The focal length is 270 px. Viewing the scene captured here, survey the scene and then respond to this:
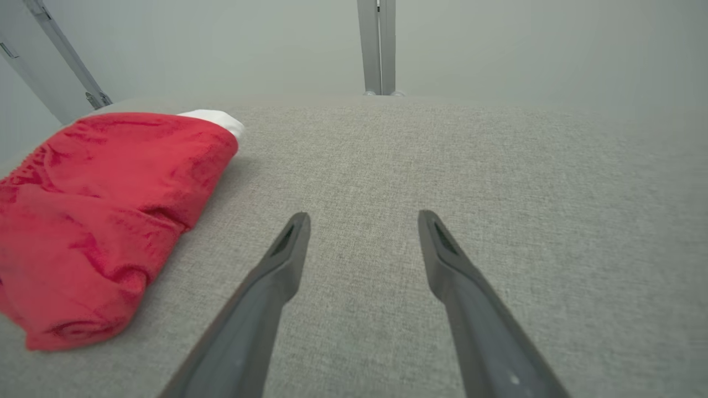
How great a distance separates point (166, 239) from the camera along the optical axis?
0.535 ft

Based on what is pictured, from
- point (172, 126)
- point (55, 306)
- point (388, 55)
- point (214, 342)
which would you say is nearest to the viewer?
point (214, 342)

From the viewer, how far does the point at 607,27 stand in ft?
1.368

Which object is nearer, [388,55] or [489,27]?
[489,27]

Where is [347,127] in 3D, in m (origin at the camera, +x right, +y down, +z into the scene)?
(-0.008, -0.069, 0.264)

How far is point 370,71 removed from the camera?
1.993ft

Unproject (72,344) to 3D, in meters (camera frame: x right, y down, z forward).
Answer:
(-0.144, 0.073, 0.131)

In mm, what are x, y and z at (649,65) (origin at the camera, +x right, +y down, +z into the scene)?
(490, -225, 430)

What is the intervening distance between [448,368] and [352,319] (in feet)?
0.153

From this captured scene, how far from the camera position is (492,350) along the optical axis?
6.0 cm

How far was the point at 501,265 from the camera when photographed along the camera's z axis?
0.143 m

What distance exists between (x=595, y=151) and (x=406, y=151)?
0.141 meters

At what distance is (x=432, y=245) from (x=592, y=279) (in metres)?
0.105

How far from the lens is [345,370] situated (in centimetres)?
11.9

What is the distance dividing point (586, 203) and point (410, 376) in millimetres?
149

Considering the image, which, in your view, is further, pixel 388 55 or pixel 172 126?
pixel 388 55

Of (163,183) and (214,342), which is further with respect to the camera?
(163,183)

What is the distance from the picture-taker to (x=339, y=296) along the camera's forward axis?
0.142 metres

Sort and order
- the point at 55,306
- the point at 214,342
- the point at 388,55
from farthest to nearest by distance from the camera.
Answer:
the point at 388,55, the point at 55,306, the point at 214,342

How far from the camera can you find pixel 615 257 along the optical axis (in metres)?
0.139

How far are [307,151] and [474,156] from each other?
13.6cm

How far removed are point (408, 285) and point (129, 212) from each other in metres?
0.158

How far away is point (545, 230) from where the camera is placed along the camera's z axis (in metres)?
0.155
